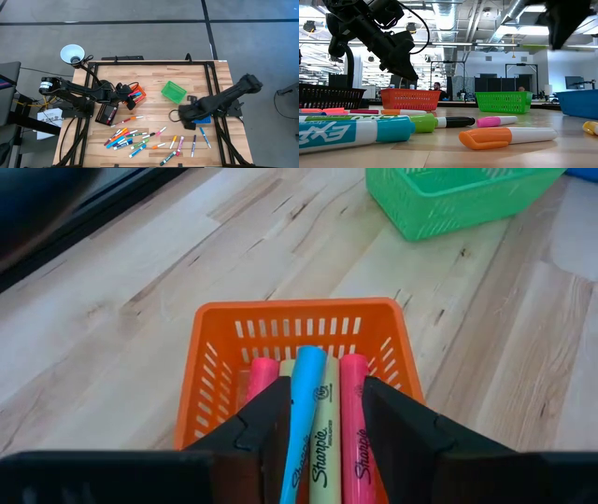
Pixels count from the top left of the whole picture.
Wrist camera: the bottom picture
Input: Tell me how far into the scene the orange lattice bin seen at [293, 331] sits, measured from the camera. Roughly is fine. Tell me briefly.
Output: It's 18 cm away.
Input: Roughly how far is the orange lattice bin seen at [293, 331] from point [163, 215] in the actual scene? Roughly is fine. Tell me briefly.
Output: Around 21 cm.
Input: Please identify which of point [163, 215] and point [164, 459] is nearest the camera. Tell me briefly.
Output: That would be point [164, 459].
